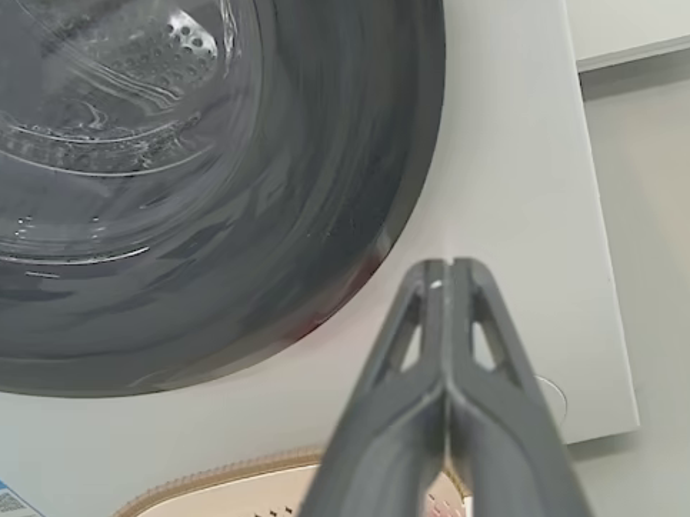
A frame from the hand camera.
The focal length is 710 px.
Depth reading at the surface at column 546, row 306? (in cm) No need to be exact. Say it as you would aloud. Forty-nine centimetres.
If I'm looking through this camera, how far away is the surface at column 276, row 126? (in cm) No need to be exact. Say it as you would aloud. Forty-two centimetres.
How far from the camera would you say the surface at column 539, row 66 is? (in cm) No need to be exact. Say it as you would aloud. Thirty-nine centimetres.
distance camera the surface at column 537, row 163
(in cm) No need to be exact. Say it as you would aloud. Forty-two centimetres.
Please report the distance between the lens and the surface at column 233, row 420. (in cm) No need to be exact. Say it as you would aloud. Fifty-eight centimetres.
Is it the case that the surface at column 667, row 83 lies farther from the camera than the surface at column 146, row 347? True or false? True.
